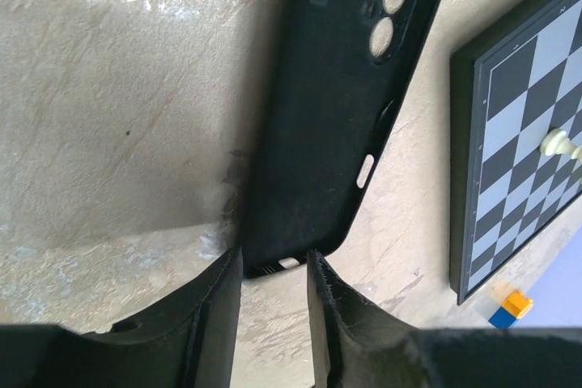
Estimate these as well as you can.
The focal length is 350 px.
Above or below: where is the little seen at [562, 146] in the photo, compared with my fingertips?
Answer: above
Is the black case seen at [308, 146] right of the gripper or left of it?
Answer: right
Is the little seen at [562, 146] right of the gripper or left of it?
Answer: right
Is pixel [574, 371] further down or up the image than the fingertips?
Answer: down
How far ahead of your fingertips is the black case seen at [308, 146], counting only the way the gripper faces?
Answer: 4.3 cm
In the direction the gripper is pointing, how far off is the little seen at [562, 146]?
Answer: 11.7 cm
